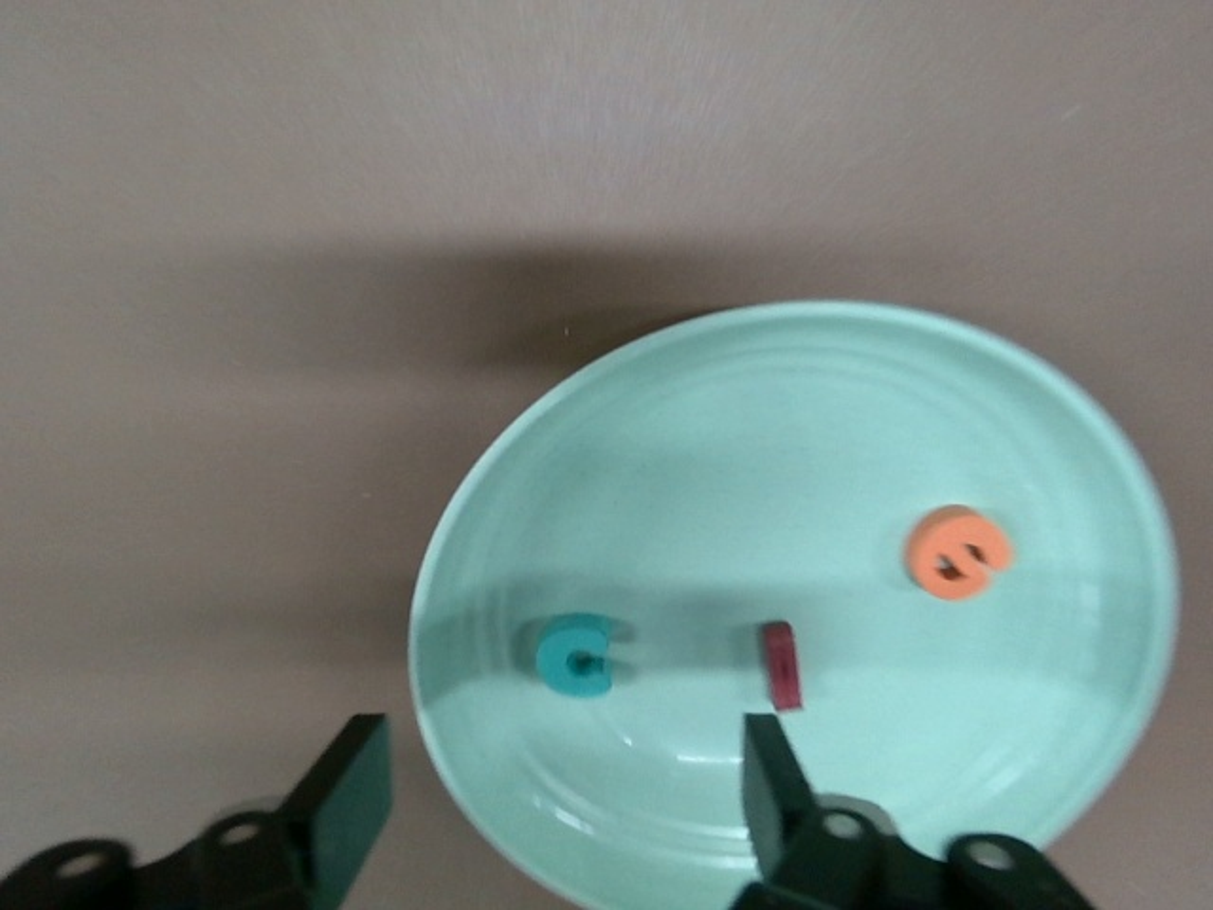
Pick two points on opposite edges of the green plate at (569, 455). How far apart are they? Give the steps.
Real span: about 19.1 cm
Opposite edges: (409, 673), (1166, 522)
Apparent span = sqrt((1166 - 409)^2 + (673 - 522)^2) = 772 px
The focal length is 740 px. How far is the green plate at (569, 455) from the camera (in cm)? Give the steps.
Distance from the camera = focal length * real span / apparent span = 740 * 19.1 / 772 = 18.3 cm
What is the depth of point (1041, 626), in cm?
20.7
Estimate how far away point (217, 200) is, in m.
0.18
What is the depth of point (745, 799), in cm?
15.2
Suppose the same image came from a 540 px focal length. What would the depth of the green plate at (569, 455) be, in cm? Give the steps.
Distance from the camera = focal length * real span / apparent span = 540 * 19.1 / 772 = 13.4 cm
